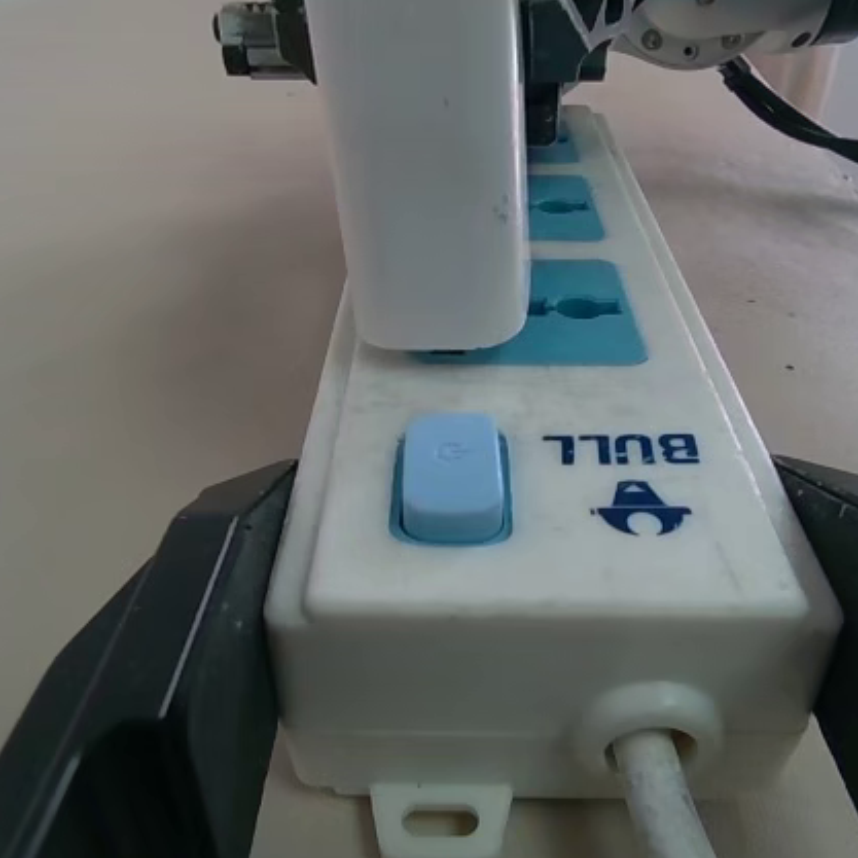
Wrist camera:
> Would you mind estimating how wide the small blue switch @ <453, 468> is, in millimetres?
11
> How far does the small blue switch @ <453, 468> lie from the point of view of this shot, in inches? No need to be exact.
3
